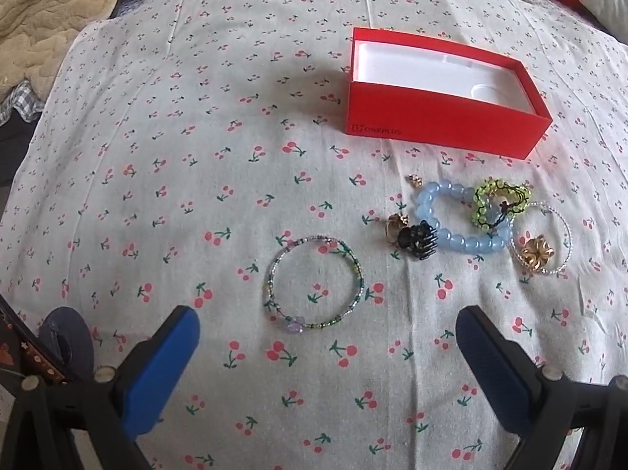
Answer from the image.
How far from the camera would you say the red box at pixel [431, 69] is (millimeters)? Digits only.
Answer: 244
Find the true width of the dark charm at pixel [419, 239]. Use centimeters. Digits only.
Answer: 2.5
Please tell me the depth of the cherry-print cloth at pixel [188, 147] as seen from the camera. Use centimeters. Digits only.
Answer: 24.1
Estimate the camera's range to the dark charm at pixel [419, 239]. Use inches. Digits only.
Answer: 7.4
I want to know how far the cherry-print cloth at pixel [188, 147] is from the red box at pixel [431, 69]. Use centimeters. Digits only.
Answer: 22.9
